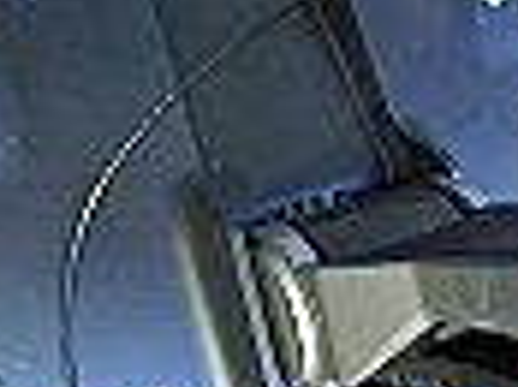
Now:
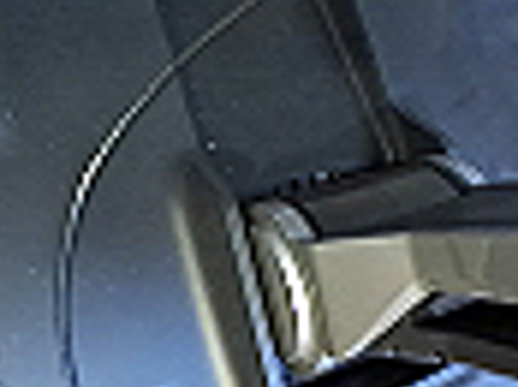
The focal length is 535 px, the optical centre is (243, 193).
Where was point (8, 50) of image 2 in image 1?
[13, 74]
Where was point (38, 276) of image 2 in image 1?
[41, 300]
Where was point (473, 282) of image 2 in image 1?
[479, 313]
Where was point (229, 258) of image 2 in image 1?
[235, 288]
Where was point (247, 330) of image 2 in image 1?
[253, 359]
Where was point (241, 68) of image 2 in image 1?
[244, 88]
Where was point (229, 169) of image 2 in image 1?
[233, 191]
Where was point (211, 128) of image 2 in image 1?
[216, 150]
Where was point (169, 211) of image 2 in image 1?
[173, 235]
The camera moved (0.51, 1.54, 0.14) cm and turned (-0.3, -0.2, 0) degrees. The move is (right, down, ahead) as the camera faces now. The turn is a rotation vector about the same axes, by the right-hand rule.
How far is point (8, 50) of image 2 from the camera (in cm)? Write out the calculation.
Same point in image 1: (13, 74)
Lens distortion: small
Corrected for the turn = (13, 74) rotated by (0.3, 0.2, 0) degrees = (15, 71)
Disparity in y = 71 - 50 = 21 px
Pixels from centre = 71 - 193 = -122 px
Depth = (focal length * move down - pixels from centre * move ahead) / disparity = (535 * 1.54 - (-122) * 0.14) / 21 = (823.9 - (-17.08)) / 21 = 840.98 / 21 = 40.0 cm
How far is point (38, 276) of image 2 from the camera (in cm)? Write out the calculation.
Same point in image 1: (41, 300)
Lens distortion: small
Corrected for the turn = (41, 300) rotated by (0.3, 0.2, 0) degrees = (43, 297)
Disparity in y = 297 - 276 = 21 px
Pixels from centre = 297 - 193 = 104 px
Depth = (focal length * move down - pixels from centre * move ahead) / disparity = (535 * 1.54 - 104 * 0.14) / 21 = (823.9 - 14.56) / 21 = 809.34 / 21 = 38.5 cm
